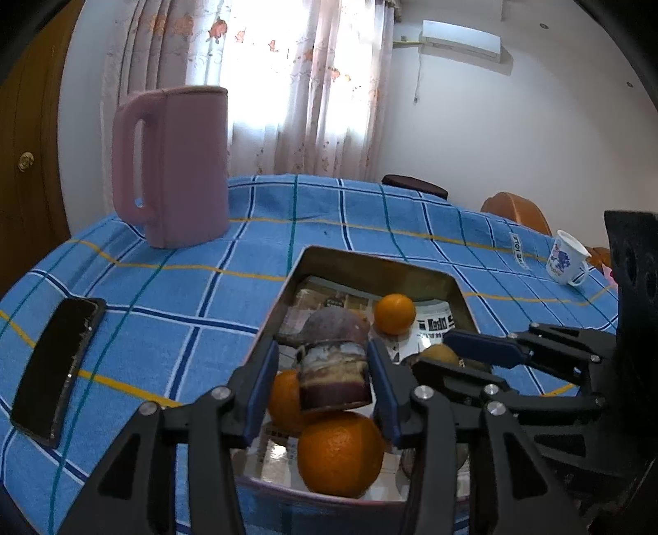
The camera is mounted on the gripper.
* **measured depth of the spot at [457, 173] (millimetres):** 2078
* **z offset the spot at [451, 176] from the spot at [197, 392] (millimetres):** 1992
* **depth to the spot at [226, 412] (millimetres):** 70
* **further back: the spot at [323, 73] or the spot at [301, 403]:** spot at [323, 73]
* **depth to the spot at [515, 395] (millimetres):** 78
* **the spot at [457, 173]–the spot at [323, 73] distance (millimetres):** 1642
